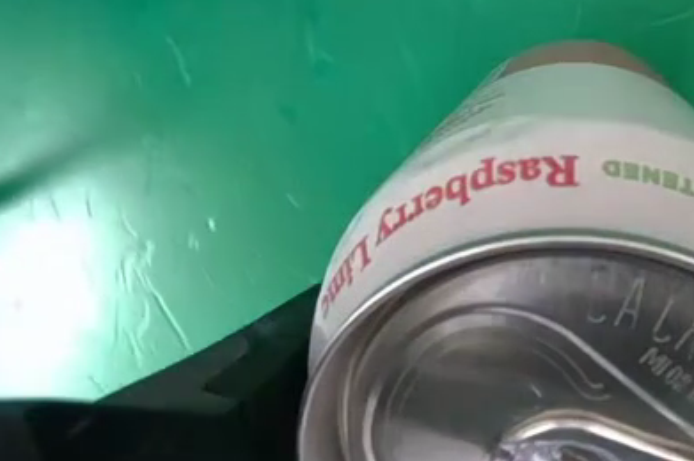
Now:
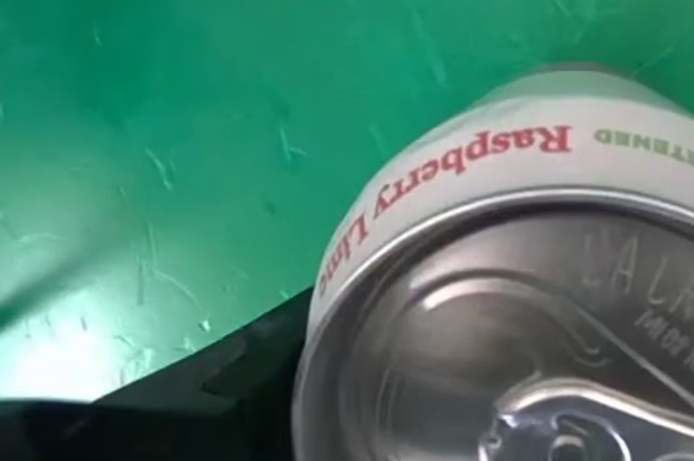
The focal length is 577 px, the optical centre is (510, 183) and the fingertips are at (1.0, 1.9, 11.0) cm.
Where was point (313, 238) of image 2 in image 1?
[330, 151]
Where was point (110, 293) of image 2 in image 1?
[117, 181]
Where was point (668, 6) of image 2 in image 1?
out of view
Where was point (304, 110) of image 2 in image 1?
[334, 15]
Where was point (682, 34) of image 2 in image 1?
out of view
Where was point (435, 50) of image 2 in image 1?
out of view
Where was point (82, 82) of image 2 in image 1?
out of view
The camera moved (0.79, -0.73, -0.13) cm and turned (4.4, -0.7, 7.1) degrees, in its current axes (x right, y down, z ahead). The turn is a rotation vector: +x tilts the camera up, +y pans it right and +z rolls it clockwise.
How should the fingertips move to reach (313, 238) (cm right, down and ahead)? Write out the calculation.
In image 1: (330, 151)
Lens distortion: small
With the camera's turn undone = (330, 151) rotated by (-4.4, 0.7, -7.1) degrees = (338, 217)
Shift in x = 338 - 313 = 25 px
Pixels from centre = 338 - 510 = -172 px
Depth = (focal length * move right - pixels from centre * move ahead) / shift = (577 * 0.79 - (-172) * (-0.13)) / 25 = (455.83 - 22.36) / 25 = 433.47 / 25 = 17.3 cm
Right of the camera = (x - centre x) * depth / focal length = (313 - 510) * 17.3 / 577 = -5.9 cm
Down from the camera = (y - centre y) * depth / focal length = (238 - 183) * 17.3 / 577 = 1.6 cm
From the fingertips = (right, down, depth) - fingertips = (-5.9, 1.6, 17.3) - (1.0, 1.9, 11.0) = (-6.9, -0.3, 6.3) cm
Between the fingers? no
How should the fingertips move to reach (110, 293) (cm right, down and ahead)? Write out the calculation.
In image 1: (117, 181)
Lens distortion: small
With the camera's turn undone = (117, 181) rotated by (-4.4, 0.7, -7.1) degrees = (130, 273)
Shift in x = 130 - 110 = 20 px
Pixels from centre = 130 - 510 = -380 px
Depth = (focal length * move right - pixels from centre * move ahead) / shift = (577 * 0.79 - (-380) * (-0.13)) / 20 = (455.83 - 49.4) / 20 = 406.43 / 20 = 20.3 cm
Right of the camera: about -14.2 cm
Down from the camera: about 4.0 cm
From the fingertips = (right, down, depth) - fingertips = (-14.2, 4.0, 20.3) - (1.0, 1.9, 11.0) = (-15.2, 2.1, 9.3) cm
Between the fingers? no
